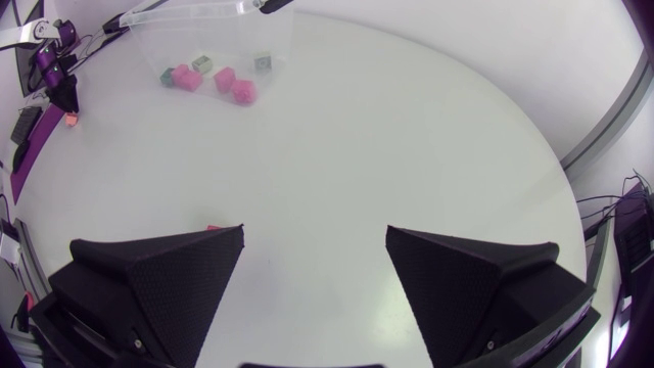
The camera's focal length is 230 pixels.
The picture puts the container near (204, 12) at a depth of 18.6 cm.
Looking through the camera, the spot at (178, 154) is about 29.2 cm away.
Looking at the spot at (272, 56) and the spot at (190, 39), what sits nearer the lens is the spot at (190, 39).
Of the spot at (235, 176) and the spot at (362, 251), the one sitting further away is the spot at (235, 176).
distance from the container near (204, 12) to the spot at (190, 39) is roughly 6.8 cm
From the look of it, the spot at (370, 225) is 25.9 cm from the camera.
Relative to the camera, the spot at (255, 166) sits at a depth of 29.0 cm.
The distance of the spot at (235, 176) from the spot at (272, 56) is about 19.8 cm.
